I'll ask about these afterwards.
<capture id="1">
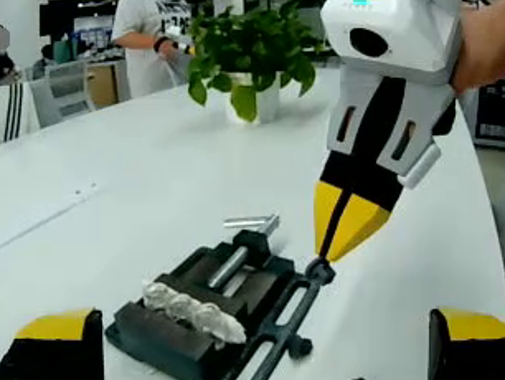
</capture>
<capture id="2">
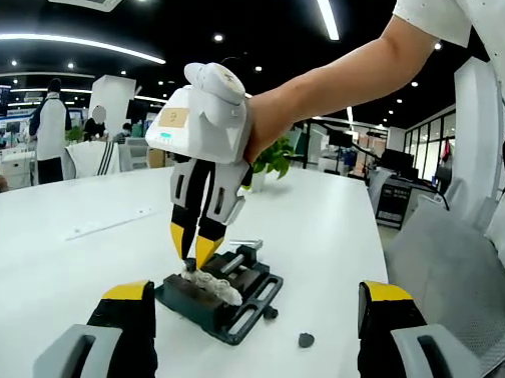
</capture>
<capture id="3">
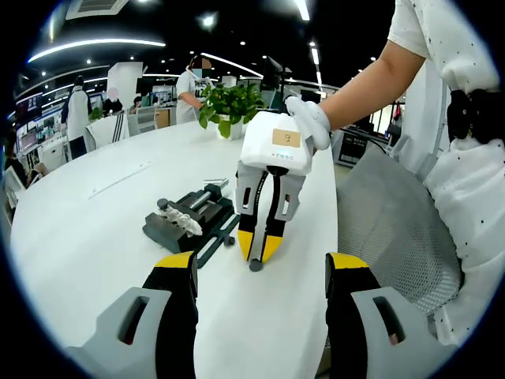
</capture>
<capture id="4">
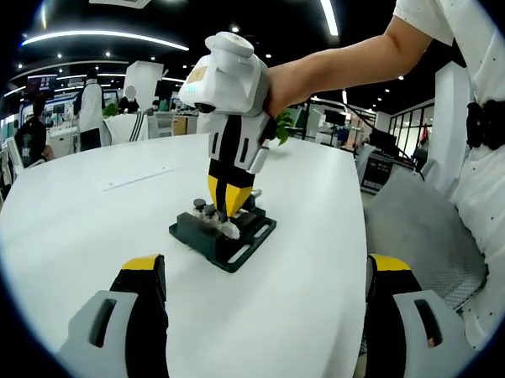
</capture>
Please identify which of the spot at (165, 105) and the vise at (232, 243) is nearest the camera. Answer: vise at (232, 243)
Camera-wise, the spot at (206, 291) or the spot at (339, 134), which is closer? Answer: spot at (206, 291)
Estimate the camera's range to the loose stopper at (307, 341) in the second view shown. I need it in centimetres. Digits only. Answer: 18.8
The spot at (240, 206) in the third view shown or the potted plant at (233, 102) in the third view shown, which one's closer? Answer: spot at (240, 206) in the third view shown
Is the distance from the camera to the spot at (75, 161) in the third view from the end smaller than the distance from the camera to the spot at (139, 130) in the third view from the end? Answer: yes
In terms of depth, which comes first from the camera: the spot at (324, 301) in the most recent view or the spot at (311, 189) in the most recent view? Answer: spot at (324, 301) in the most recent view
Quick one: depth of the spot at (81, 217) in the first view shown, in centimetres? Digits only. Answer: 45.7
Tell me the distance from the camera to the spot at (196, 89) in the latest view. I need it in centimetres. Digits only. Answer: 13.0
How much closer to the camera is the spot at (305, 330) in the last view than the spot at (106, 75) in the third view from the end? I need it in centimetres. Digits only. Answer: 396.5
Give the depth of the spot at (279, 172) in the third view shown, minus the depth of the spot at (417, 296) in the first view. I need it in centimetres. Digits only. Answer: -12.9
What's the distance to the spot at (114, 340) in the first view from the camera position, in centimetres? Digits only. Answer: 25.2
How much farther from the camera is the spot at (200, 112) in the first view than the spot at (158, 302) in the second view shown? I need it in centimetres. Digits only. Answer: 78.1
